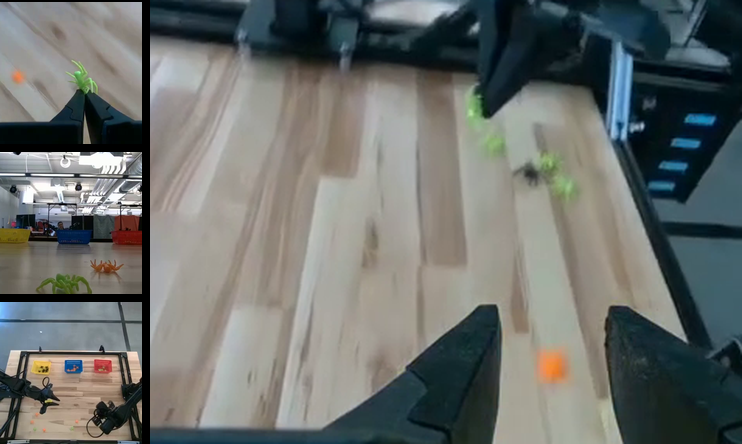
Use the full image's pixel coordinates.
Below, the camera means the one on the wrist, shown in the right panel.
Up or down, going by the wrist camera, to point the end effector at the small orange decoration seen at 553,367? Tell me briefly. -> Looks like down.
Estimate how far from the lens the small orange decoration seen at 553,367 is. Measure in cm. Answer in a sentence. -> That's 38.6 centimetres.
